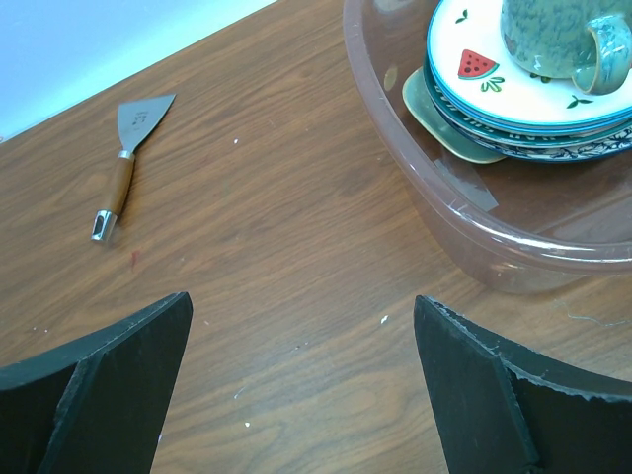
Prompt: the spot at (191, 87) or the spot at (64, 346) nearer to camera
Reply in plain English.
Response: Comparing the spot at (191, 87) and the spot at (64, 346), the smaller distance from the camera belongs to the spot at (64, 346).

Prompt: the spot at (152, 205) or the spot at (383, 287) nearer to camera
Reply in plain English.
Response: Comparing the spot at (152, 205) and the spot at (383, 287), the smaller distance from the camera belongs to the spot at (383, 287).

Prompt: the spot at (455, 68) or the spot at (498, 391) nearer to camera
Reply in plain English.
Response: Comparing the spot at (455, 68) and the spot at (498, 391), the smaller distance from the camera belongs to the spot at (498, 391).

